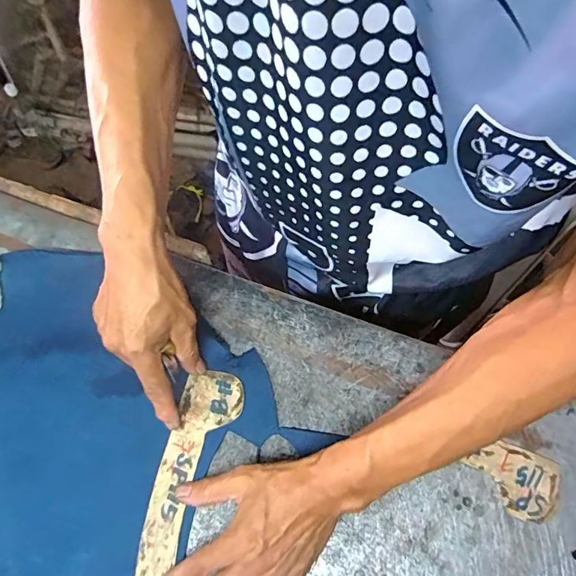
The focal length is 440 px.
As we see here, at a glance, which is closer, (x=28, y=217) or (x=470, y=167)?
(x=470, y=167)

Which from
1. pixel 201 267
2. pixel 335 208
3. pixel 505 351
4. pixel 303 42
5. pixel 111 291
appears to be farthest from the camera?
pixel 201 267

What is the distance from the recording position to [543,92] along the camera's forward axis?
183 mm

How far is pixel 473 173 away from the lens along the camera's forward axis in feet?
0.82

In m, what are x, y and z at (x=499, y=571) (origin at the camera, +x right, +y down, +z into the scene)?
(0.177, 0.236, 0.356)

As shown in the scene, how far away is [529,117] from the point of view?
194 mm

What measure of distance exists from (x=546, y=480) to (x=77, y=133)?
1728mm

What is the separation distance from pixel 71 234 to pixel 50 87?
4.779 feet

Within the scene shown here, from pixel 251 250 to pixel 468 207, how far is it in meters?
0.31

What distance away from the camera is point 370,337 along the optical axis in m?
0.43

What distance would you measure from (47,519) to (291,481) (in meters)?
0.22

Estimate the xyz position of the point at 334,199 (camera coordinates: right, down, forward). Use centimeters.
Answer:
(3.2, -6.0, 30.8)

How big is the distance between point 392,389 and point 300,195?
20.2 centimetres

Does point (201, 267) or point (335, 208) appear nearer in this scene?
point (335, 208)

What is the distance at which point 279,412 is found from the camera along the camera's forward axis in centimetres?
40.4

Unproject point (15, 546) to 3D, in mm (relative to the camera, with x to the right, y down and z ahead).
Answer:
(-227, 215, 355)

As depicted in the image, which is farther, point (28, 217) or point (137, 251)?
point (28, 217)

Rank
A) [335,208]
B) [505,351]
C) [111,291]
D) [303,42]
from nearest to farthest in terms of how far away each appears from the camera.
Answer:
[303,42] → [505,351] → [335,208] → [111,291]

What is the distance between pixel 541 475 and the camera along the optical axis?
381 millimetres

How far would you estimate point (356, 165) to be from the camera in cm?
28.5

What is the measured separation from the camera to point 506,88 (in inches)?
7.54

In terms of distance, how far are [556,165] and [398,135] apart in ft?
0.29

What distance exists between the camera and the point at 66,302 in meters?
0.43
